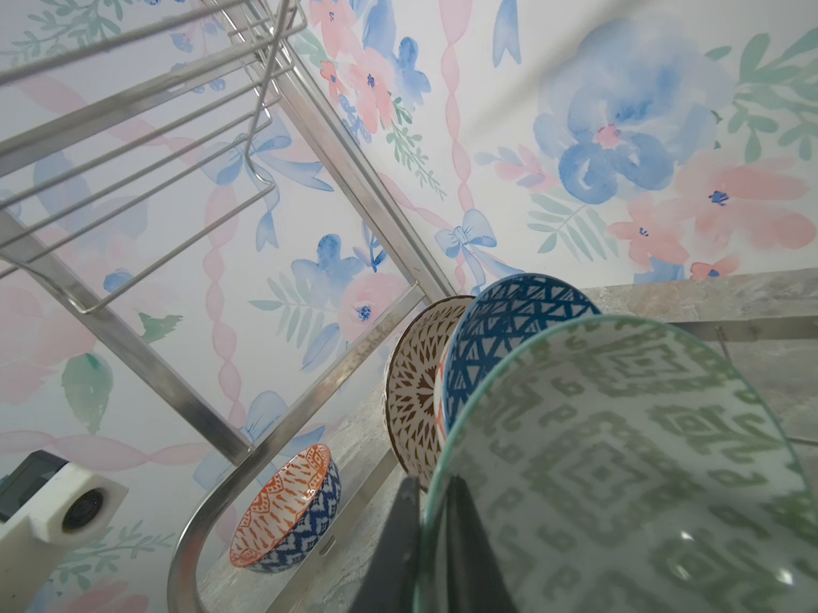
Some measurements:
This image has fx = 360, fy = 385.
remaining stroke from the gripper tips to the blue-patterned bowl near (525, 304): 10.6 centimeters.
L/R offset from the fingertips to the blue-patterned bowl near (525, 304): Right by 5.2 centimeters.
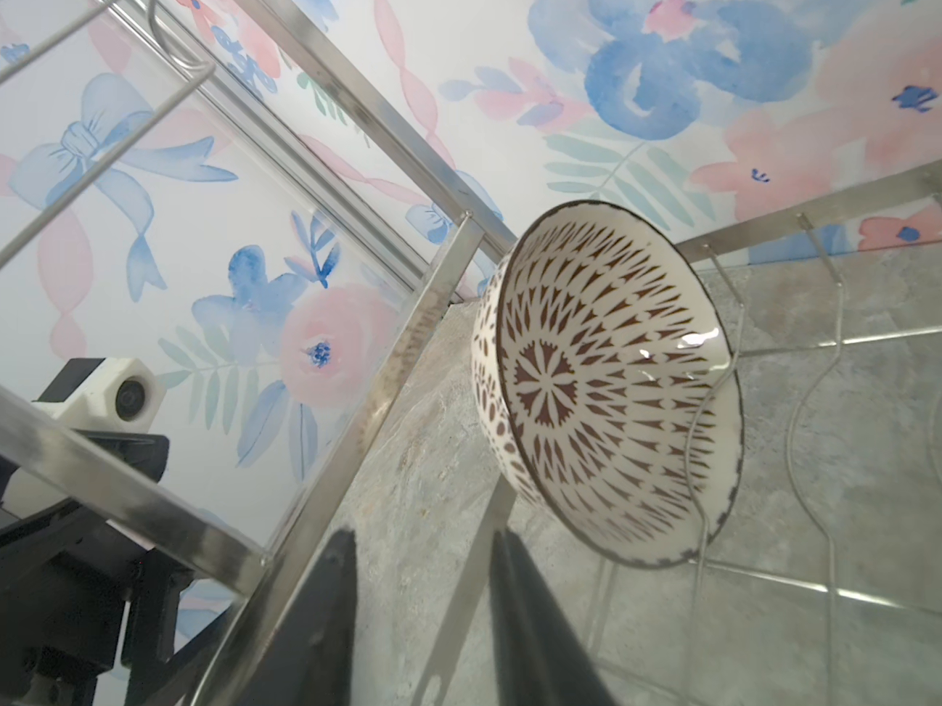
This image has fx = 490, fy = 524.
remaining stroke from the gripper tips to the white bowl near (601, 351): 9.8 centimeters.
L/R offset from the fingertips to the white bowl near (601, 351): Right by 7.3 centimeters.
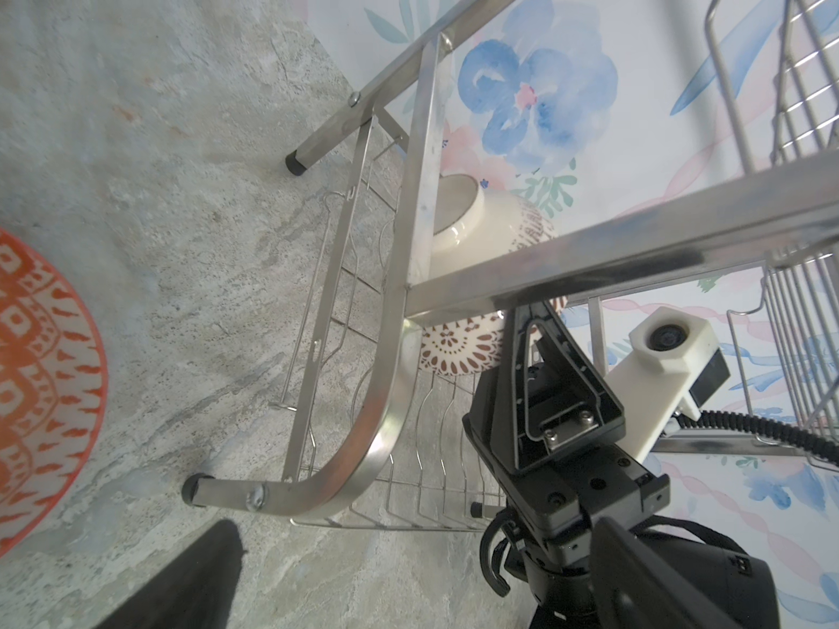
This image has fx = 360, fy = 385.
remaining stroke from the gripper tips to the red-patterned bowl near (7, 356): 6.3 centimeters.
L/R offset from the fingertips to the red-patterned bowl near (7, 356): Left by 15.9 centimeters.
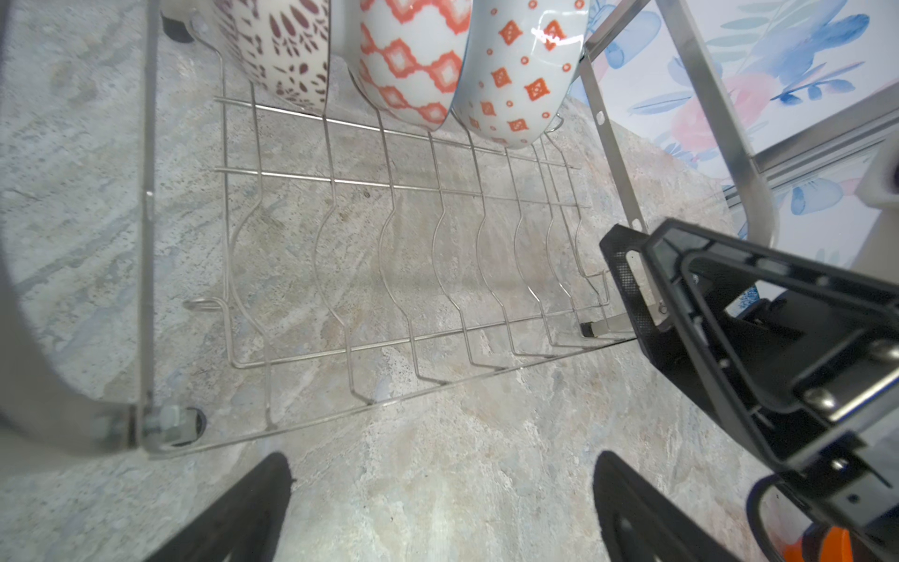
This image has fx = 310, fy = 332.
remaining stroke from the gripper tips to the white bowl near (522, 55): 13.4 centimeters.
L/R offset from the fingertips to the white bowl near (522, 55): Right by 4.4 centimeters.
